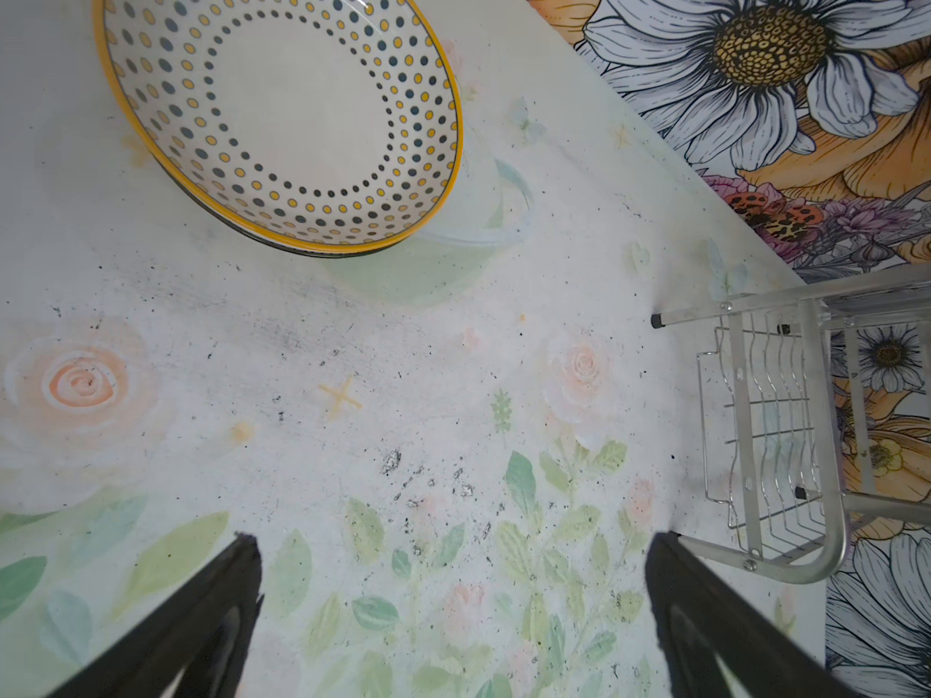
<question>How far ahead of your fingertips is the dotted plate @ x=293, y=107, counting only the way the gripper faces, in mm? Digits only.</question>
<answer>235</answer>
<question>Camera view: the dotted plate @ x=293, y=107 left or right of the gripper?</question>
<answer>left</answer>
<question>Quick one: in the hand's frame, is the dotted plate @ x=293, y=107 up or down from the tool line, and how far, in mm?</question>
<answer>up: 97</answer>
